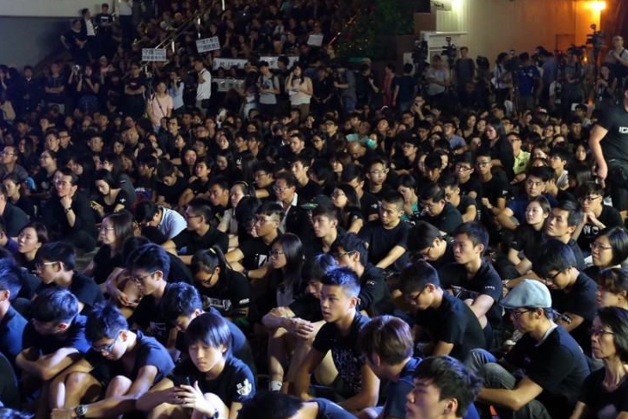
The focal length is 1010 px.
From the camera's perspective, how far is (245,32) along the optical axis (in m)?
23.3

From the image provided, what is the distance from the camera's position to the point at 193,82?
67.4 ft

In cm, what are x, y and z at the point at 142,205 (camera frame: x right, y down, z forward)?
(-160, -4, 943)

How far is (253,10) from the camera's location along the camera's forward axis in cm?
2410

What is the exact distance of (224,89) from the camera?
2023 centimetres

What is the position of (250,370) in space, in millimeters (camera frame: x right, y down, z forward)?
(-358, 912, 5725)

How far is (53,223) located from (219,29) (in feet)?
43.8

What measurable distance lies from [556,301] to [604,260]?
847 millimetres

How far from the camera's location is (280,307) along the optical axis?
7.26m

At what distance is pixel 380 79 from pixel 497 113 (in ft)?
21.4

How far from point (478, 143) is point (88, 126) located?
710 cm

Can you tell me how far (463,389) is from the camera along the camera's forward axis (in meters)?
3.98

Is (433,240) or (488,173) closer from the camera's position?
(433,240)

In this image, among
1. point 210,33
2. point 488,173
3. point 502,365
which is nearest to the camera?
point 502,365

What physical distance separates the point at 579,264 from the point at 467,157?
12.8 ft

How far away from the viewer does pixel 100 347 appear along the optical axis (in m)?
5.76

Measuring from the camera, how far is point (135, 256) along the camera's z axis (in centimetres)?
703

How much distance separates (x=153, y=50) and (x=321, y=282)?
635 inches

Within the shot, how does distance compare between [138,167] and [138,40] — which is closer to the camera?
[138,167]

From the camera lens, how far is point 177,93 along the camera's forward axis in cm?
1926

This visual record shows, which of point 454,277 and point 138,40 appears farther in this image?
point 138,40

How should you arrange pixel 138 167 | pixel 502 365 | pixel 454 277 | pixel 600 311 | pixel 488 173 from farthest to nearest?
pixel 138 167
pixel 488 173
pixel 454 277
pixel 502 365
pixel 600 311

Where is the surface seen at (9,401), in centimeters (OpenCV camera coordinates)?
(-173, 109, 571)
